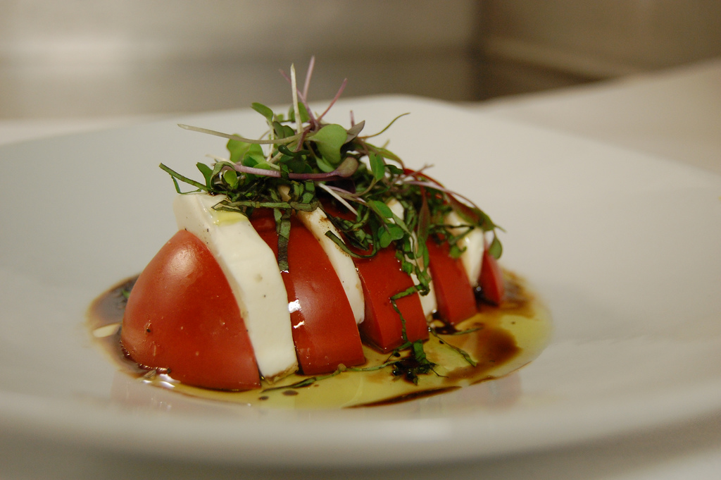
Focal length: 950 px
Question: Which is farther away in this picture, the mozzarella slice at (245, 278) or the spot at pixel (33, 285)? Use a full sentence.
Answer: Of the mozzarella slice at (245, 278) and the spot at pixel (33, 285), the more remote from the camera is the spot at pixel (33, 285).

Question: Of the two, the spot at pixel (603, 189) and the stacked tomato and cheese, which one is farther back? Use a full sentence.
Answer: Between the spot at pixel (603, 189) and the stacked tomato and cheese, the object deeper in the scene is the spot at pixel (603, 189).

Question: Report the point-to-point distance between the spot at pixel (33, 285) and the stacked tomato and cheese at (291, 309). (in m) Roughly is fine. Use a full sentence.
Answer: As the crow flies, the spot at pixel (33, 285) to the stacked tomato and cheese at (291, 309) is 0.08 m.

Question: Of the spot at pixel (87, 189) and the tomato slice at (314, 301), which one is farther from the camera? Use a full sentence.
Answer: Of the two, the tomato slice at (314, 301) and the spot at pixel (87, 189), the farther is the spot at pixel (87, 189).

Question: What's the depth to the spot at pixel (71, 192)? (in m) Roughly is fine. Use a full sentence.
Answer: Measured from the camera, the spot at pixel (71, 192) is 0.31 m away.

